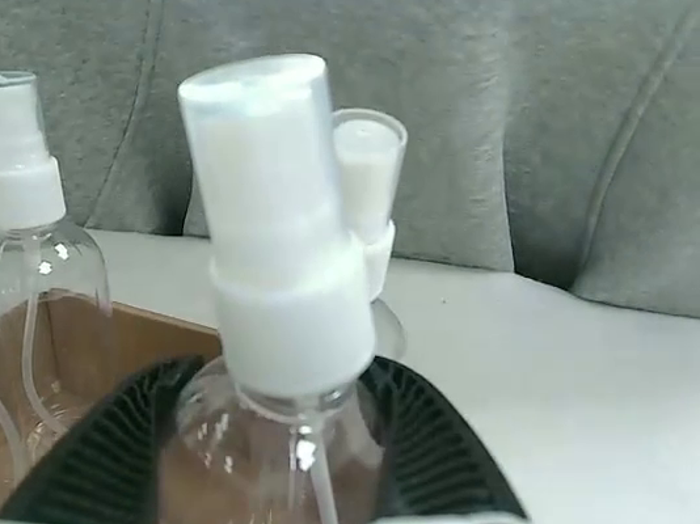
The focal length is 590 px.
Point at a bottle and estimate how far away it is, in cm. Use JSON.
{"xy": [37, 266], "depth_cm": 18.1}
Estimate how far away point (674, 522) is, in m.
0.223
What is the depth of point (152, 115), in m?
0.323
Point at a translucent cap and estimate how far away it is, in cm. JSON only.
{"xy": [5, 97], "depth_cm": 16.0}
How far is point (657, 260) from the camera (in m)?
0.309
